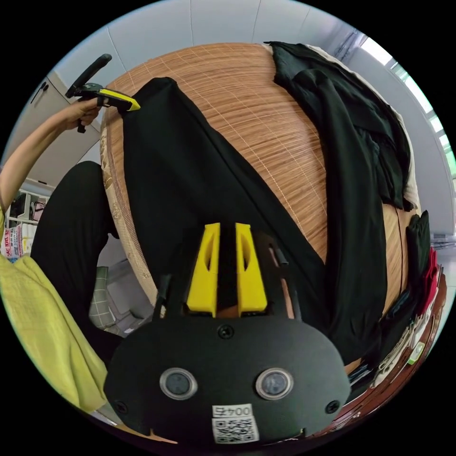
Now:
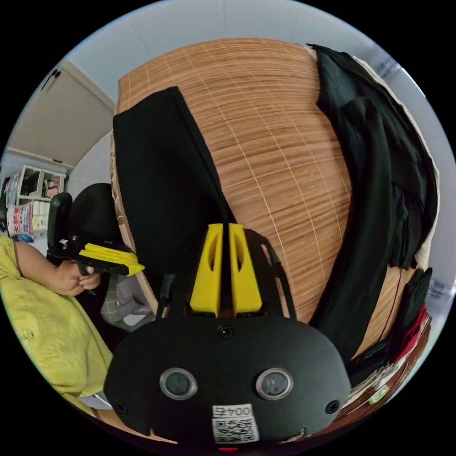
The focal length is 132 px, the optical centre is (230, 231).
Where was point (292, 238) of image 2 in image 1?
[276, 164]
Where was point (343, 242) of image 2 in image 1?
[326, 169]
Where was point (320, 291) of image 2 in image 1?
[324, 219]
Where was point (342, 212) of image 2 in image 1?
[315, 145]
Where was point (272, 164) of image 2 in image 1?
[243, 116]
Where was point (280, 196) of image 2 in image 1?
[255, 135]
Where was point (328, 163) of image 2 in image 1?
[290, 114]
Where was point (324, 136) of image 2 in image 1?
[282, 99]
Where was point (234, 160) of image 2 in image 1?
[211, 117]
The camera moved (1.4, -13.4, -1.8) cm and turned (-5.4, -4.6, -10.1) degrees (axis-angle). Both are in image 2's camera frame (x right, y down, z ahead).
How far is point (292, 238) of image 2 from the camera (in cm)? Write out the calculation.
Match in image 1: (276, 164)
Lens distortion: too large to triangulate
Depth ~ 21.1 cm
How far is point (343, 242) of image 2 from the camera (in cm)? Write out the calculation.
Match in image 1: (326, 169)
Lens distortion: too large to triangulate
Depth ~ 20.8 cm
